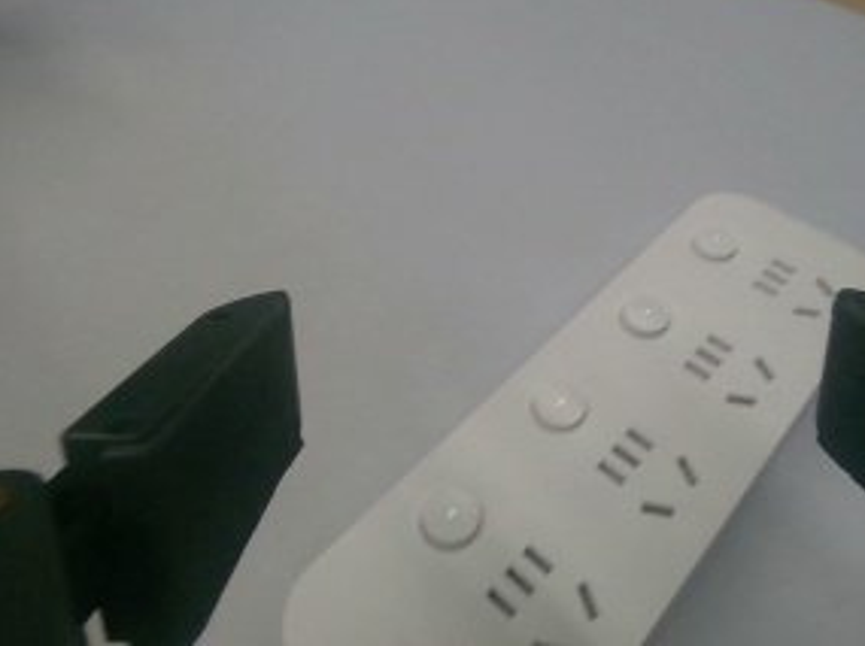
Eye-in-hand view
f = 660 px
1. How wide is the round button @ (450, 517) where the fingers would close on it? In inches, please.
roughly 0.6 inches
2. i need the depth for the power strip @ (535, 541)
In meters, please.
roughly 0.155 meters
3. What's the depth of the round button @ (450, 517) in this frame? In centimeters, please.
roughly 15.7 centimeters
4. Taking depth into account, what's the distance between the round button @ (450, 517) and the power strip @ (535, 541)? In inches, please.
roughly 0.8 inches
